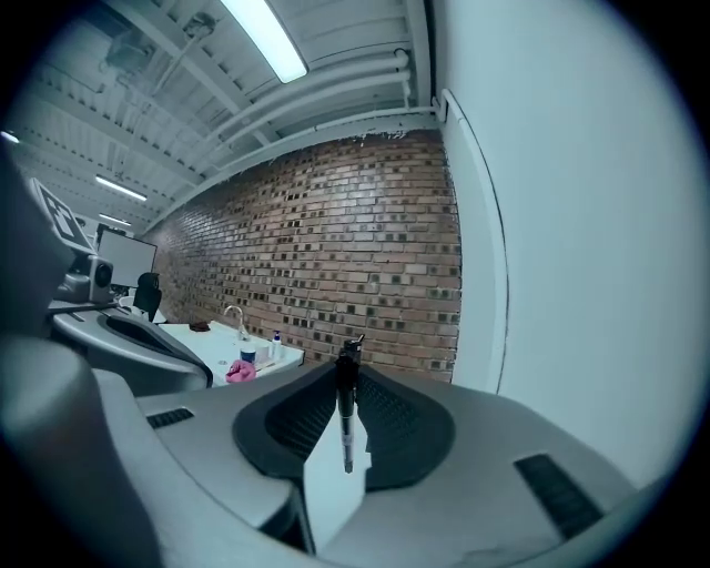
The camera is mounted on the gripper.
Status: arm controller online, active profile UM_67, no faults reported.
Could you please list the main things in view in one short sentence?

There is a brick wall, a white counter with a tap, a pink item, a dark chair, ceiling lights, pipes and grey equipment.

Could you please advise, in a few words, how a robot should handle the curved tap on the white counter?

Hold it gently and avoid forcing it.

Need the farther of the spot at (300, 359) and the spot at (296, 229) from the camera. Format: JSON

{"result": "spot at (296, 229)"}

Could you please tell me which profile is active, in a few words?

The active profile is UM_67.

Given the spot at (205, 211) and the spot at (423, 132), return the one farther from the camera. Format: JSON

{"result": "spot at (205, 211)"}

Tell me the distance from the camera to the point at (347, 416). Report lengths in centimetres. Format: JSON

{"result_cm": 11.7}

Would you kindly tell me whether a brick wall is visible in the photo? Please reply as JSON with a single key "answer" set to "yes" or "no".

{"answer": "yes"}

How far is the spot at (442, 222) from me, looking through this camera? Report lengths in centimetres. Format: JSON

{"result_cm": 85.4}

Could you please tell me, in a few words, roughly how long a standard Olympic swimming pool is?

About 50 metres.

